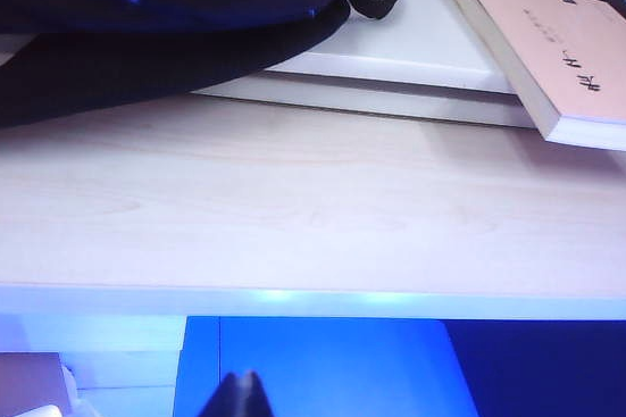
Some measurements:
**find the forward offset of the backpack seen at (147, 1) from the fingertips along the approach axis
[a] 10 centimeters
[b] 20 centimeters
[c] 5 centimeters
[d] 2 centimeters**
b

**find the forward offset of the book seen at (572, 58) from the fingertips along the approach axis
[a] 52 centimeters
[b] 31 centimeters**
b

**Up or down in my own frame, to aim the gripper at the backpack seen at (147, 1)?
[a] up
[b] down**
a

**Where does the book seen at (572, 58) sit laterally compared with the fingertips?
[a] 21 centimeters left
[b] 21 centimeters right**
b

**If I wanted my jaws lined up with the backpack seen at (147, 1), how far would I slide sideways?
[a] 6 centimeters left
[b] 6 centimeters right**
a

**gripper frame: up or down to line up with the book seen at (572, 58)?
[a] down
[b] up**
a

